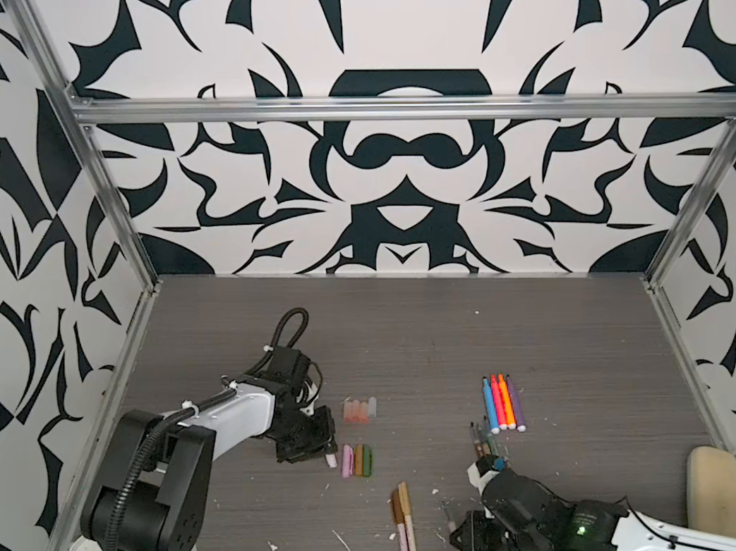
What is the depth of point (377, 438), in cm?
97.5
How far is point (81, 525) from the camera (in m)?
0.488
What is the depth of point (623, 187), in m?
1.109
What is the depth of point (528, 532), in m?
0.629
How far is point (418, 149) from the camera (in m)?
1.042
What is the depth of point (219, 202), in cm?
112.6
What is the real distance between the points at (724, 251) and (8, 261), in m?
1.258
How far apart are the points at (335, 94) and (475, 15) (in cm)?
26.4
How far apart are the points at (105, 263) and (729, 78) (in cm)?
122.7
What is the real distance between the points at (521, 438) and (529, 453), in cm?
3.0
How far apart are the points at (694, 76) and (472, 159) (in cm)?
39.9
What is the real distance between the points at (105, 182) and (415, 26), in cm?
65.5
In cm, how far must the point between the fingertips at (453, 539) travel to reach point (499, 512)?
20.1
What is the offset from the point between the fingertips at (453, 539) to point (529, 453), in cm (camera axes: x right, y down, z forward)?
15.7, -9.8, 14.6
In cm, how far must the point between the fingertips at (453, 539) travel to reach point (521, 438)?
25.0
